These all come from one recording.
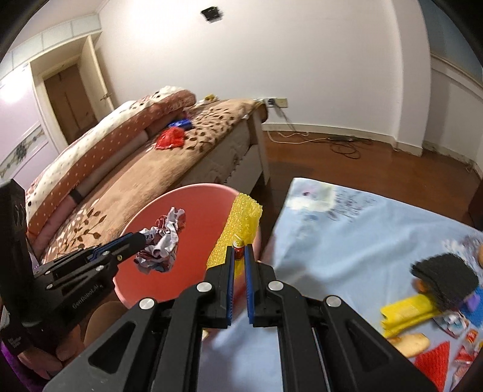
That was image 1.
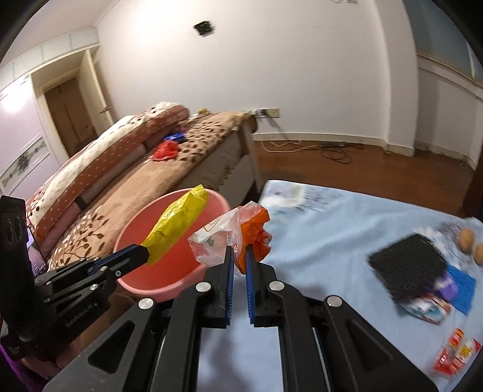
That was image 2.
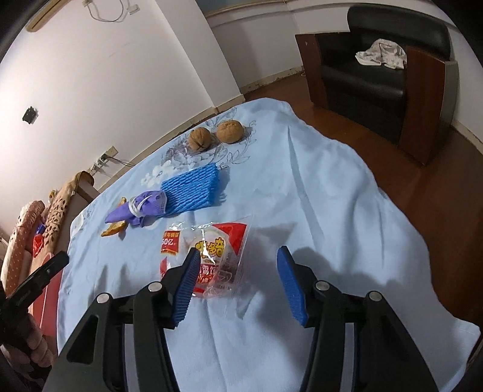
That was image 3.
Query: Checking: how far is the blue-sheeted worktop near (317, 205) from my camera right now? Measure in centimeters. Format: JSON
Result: {"estimate_cm": 14.4}
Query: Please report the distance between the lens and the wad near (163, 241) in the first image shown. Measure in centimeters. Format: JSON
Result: {"estimate_cm": 16.0}
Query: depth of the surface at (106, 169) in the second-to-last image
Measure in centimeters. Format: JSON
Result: {"estimate_cm": 50.5}
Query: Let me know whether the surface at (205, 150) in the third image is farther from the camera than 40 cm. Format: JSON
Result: {"estimate": false}
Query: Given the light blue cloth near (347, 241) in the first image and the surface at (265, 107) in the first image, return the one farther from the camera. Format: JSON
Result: {"estimate": "surface at (265, 107) in the first image"}
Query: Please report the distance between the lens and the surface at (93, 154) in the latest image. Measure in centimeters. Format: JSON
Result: {"estimate_cm": 131.9}
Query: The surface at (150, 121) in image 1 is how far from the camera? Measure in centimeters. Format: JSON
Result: {"estimate_cm": 56.0}
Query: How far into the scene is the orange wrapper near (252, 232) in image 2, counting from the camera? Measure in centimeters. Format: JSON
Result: {"estimate_cm": 13.4}
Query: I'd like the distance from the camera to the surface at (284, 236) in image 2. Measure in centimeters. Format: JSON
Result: {"estimate_cm": 26.2}
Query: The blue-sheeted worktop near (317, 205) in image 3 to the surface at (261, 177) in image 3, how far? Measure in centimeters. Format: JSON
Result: {"estimate_cm": 6.7}
